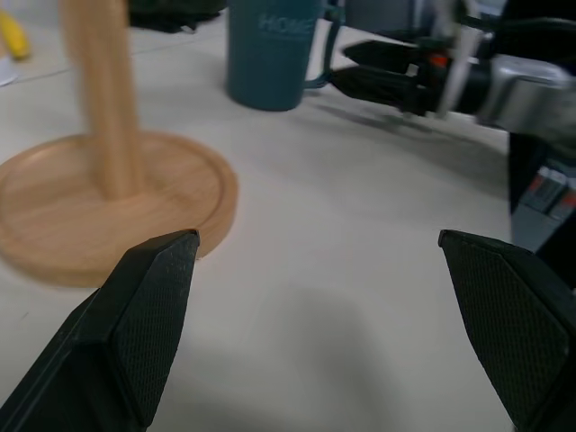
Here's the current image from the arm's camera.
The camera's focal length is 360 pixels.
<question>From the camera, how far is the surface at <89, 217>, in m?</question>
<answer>Around 0.175 meters.</answer>
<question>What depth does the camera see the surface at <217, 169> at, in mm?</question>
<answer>Approximately 219 millimeters.</answer>
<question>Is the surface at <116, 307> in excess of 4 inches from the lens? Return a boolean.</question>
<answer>False</answer>
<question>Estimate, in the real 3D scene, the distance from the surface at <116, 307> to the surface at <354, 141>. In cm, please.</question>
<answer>Roughly 27.0 centimeters in a straight line.</answer>
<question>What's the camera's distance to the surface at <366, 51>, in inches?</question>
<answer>Its depth is about 12.9 inches.</answer>
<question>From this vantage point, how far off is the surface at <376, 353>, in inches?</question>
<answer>I'd say 5.9 inches.</answer>
